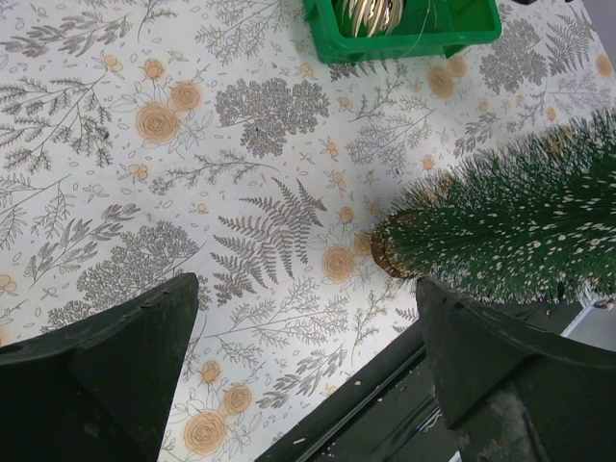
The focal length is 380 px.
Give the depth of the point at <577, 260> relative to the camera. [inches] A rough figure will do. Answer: 8
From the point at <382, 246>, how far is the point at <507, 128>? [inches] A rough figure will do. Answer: 12
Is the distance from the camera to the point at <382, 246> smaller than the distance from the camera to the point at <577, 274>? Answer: No.
